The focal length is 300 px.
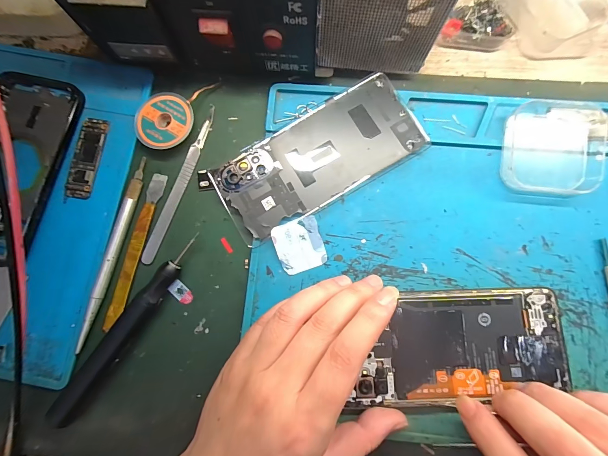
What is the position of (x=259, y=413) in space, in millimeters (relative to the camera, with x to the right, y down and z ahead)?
(-23, 97, 154)

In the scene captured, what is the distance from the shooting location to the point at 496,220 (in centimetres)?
21.4

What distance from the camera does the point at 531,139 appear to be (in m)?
0.221

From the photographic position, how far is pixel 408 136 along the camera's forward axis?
8.67 inches

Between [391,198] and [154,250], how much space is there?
17.9cm

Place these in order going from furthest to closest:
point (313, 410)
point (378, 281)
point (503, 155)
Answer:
1. point (503, 155)
2. point (378, 281)
3. point (313, 410)

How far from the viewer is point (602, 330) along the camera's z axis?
20.0 cm

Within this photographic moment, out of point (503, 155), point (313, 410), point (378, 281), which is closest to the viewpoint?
point (313, 410)

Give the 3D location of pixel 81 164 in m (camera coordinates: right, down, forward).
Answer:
(-0.167, -0.047, 0.221)

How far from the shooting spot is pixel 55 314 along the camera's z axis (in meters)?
0.207

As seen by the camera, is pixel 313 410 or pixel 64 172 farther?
pixel 64 172

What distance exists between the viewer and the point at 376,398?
0.192m

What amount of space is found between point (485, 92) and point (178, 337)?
299 millimetres

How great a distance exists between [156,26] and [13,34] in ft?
0.555

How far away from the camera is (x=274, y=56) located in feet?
0.697

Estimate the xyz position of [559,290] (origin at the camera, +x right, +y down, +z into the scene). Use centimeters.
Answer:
(17.8, 4.4, 20.6)

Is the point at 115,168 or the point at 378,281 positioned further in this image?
the point at 115,168

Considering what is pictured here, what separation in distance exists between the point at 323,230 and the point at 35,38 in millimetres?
292

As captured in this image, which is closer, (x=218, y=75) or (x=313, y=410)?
(x=313, y=410)

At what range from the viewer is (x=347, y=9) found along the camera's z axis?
18.0 cm

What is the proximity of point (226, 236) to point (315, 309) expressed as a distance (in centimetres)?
8.7

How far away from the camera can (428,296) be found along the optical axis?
202 millimetres

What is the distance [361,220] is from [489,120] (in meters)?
0.123
